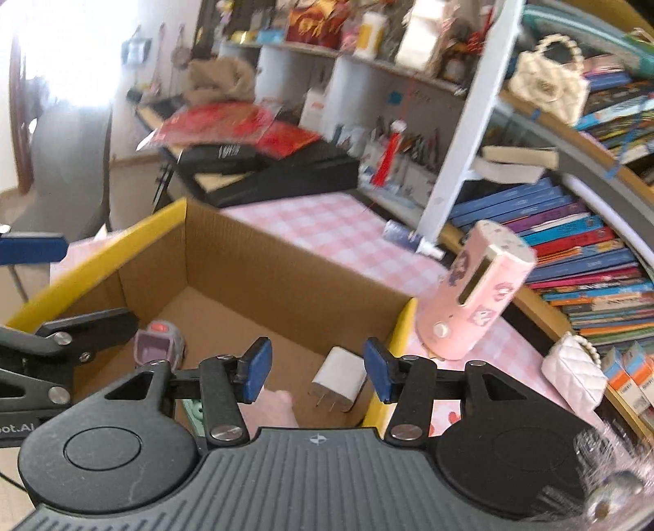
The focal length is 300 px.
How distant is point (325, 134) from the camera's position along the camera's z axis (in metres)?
0.761

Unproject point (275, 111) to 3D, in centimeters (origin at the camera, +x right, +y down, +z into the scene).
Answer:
(-11.7, -45.4, 77.8)

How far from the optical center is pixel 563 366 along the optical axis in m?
0.311

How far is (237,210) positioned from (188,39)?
219.5 cm

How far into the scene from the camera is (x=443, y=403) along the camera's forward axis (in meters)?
0.294

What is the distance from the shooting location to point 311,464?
1.87 inches

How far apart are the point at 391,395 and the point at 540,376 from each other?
423mm

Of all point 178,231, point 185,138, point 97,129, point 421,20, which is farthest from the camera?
point 97,129

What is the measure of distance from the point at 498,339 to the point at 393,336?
27.4cm

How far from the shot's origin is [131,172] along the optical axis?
1959 millimetres

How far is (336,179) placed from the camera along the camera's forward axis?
24.99 inches

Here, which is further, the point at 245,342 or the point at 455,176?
the point at 455,176

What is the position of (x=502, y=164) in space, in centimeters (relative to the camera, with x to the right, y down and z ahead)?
(30.8, -17.7, 41.6)

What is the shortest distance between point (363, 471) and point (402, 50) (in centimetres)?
53.4

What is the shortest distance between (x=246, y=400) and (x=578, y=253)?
1.810 ft

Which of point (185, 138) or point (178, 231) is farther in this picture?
point (185, 138)

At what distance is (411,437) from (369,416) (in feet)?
0.404

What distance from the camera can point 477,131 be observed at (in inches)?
15.59

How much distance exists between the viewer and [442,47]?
39.6cm

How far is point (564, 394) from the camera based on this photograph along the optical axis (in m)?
0.309

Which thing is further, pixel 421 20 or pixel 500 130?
pixel 500 130

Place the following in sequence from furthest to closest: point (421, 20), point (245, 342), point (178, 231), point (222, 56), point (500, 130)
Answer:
1. point (222, 56)
2. point (500, 130)
3. point (421, 20)
4. point (245, 342)
5. point (178, 231)

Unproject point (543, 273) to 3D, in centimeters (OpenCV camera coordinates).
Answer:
(40.4, 0.3, 43.6)
